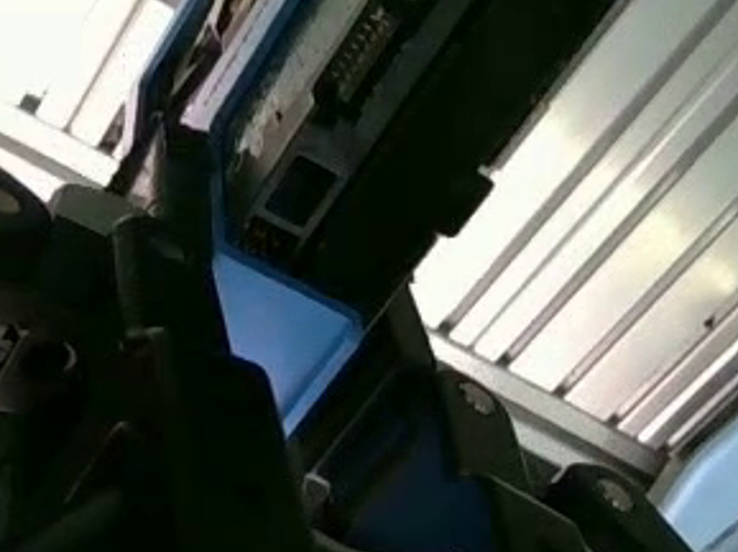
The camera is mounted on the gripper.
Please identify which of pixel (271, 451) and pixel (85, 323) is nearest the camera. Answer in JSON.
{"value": "pixel (271, 451)"}
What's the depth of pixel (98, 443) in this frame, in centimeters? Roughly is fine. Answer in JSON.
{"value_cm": 9}
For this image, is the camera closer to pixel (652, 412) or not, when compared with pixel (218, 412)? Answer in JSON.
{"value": false}
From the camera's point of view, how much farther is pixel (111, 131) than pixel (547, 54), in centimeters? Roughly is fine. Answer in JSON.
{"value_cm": 34}
